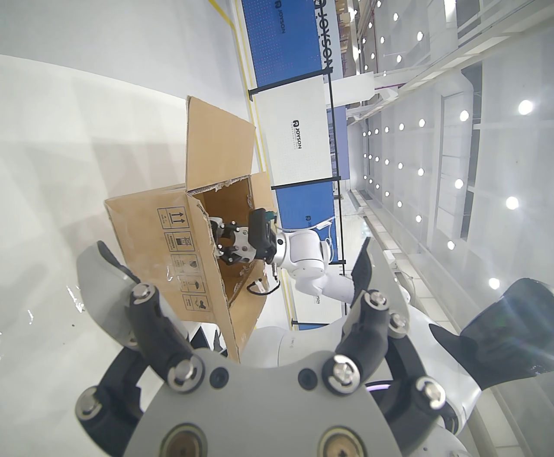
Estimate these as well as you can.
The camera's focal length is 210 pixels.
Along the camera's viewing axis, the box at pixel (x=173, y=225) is 1.0 feet out.
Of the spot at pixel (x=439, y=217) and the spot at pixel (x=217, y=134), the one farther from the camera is the spot at pixel (x=439, y=217).
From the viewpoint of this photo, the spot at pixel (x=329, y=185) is 10.3 feet away.
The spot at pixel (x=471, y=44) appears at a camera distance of 10.4 feet.
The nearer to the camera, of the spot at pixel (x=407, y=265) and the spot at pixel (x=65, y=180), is the spot at pixel (x=65, y=180).
